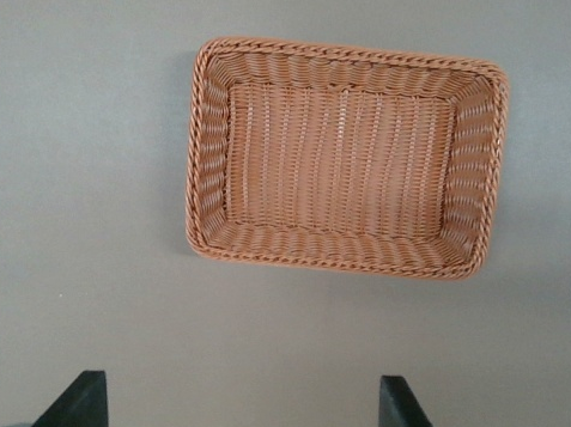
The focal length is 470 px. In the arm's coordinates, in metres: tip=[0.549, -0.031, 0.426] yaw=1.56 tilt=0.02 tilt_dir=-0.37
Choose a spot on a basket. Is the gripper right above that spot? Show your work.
Basket: at (339, 157)
Spot straight below the gripper: (267, 240)
Offset right in the image ~ 0.089 m
Offset up in the image ~ 0.099 m
Image right, in the arm's axes = (cos(yaw), sin(yaw)) = (cos(1.56), sin(1.56)) = (0.011, 1.000)
Image up, in the arm's axes = (-sin(yaw), cos(yaw)) = (-1.000, 0.011)
Move = offset right * image right + offset up * image up = 0.089 * (0.011, 1.000) + 0.099 * (-1.000, 0.011) = (-0.098, 0.090) m
New position = tip + move = (0.549, -0.031) + (-0.098, 0.090) = (0.451, 0.059) m
Length of the move = sqrt((-0.098)**2 + 0.090**2) = 0.133 m
Lined up (within 0.02 m)? 0.133 >= 0.02, so no
